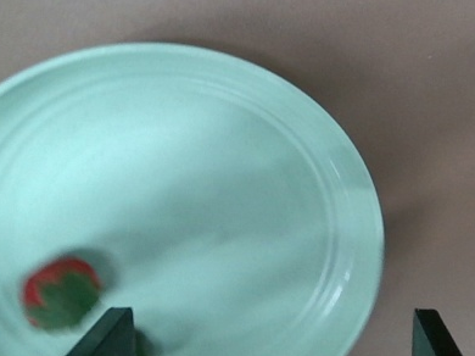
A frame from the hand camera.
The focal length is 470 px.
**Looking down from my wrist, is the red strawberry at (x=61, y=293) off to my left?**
Yep

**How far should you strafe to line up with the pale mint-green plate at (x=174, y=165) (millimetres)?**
Left 48 mm

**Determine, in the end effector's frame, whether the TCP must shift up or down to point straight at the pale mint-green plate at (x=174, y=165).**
Up

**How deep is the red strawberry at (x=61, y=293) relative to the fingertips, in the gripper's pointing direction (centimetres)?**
4.1 cm

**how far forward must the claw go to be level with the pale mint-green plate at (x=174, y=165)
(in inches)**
2.1 in

